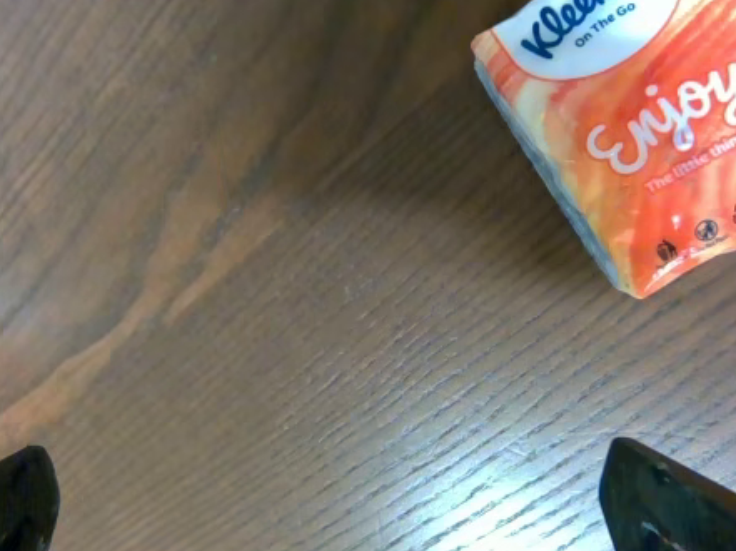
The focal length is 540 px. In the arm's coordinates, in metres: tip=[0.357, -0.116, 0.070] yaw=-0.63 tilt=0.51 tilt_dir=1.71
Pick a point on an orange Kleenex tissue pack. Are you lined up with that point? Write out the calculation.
Orange Kleenex tissue pack: at (675, 104)
Going straight down, the gripper lands at: (413, 388)
Gap right in the picture ≈ 0.060 m
Gap up in the picture ≈ 0.072 m
Picture right, in the arm's axes = (cos(yaw), sin(yaw)) = (cos(-0.63), sin(-0.63)) = (0.808, -0.589)
Picture up, in the arm's axes = (-sin(yaw), cos(yaw)) = (0.589, 0.808)
Move = gap right × picture right + gap up × picture up = 0.060 × (0.808, -0.589) + 0.072 × (0.589, 0.808) = (0.091, 0.023) m
Target = tip + move = (0.357, -0.116) + (0.091, 0.023) = (0.448, -0.093) m
Distance to move = √(0.091² + 0.023²) = 0.094 m
Lined up (within 0.02 m)? 0.094 ≥ 0.02, so no
